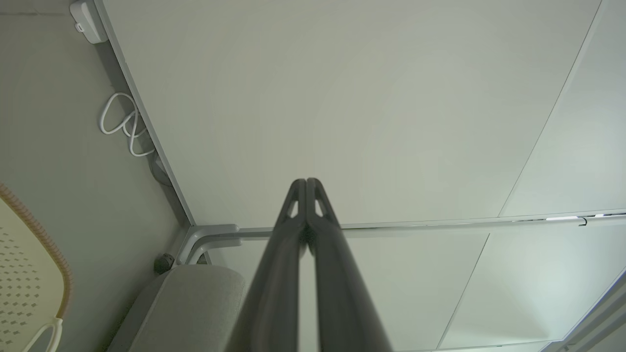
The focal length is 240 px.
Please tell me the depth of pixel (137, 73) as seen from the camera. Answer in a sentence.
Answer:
It's about 61.7cm away.
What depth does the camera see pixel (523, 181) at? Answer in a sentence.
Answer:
I'd estimate 81.7cm.
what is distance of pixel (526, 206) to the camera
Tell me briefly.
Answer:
Maybe 88.4cm.
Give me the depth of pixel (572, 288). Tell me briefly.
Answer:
113.1cm from the camera.
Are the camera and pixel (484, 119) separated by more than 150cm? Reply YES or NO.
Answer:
NO
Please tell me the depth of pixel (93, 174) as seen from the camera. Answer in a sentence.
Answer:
It's 58.4cm away.
